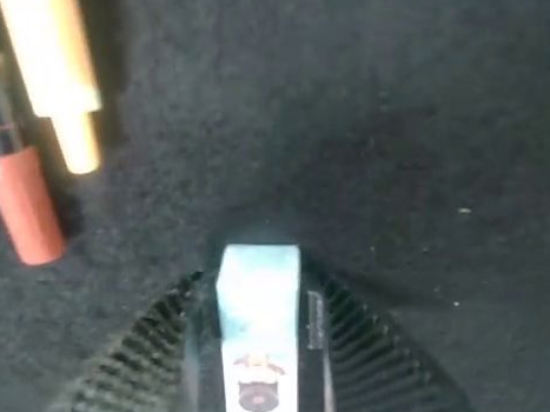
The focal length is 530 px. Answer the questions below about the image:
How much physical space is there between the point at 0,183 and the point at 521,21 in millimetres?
94

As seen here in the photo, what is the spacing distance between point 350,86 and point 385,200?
2.5cm

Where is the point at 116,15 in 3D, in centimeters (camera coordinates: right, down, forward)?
(-2.7, -3.2, 9.3)

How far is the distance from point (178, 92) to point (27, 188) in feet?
0.11

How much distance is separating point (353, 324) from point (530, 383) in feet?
0.18

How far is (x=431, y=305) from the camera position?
0.12 m

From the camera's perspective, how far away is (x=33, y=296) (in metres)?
0.13

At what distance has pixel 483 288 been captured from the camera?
0.376ft

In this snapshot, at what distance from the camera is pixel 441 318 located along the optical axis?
0.393ft

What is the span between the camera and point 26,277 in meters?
0.12

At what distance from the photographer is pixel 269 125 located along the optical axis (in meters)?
0.10

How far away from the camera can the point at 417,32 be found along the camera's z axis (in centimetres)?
8.9

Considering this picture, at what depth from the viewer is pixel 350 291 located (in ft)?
0.38

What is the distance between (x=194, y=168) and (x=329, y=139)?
0.03 m

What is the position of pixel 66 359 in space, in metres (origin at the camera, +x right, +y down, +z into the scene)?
(-0.052, 0.039, 0.137)

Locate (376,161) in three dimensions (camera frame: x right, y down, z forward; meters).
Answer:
(0.019, -0.008, 0.102)

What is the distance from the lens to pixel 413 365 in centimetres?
9.4

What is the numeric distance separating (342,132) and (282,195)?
0.060 feet
